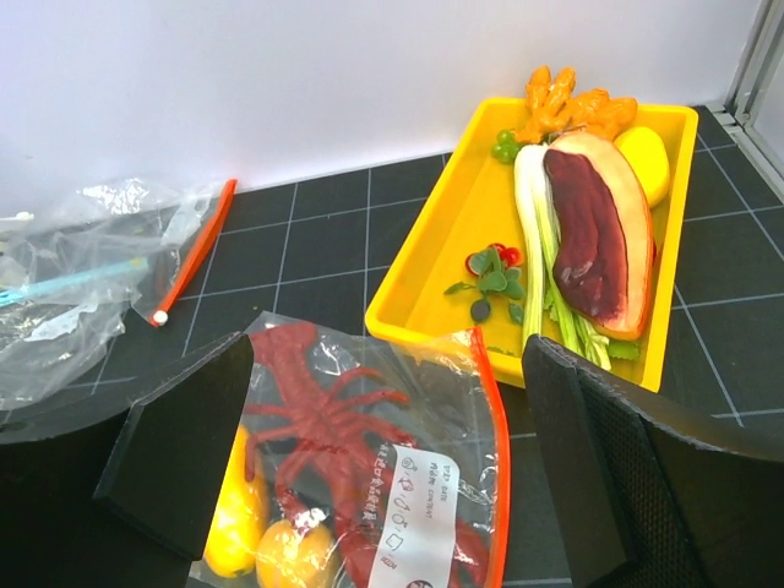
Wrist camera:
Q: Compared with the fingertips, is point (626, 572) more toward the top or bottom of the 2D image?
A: Bottom
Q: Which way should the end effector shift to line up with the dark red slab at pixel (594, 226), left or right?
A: Right
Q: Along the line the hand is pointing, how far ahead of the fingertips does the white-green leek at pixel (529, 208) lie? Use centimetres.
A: Approx. 32.5 centimetres
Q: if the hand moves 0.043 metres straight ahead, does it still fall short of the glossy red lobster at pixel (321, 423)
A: Yes
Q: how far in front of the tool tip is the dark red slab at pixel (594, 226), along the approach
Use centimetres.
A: Approx. 25.1 centimetres
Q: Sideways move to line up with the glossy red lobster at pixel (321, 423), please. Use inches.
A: 2.3 inches to the left
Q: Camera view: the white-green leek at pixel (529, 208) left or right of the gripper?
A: Right
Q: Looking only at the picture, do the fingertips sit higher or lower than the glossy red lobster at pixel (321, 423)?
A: Higher
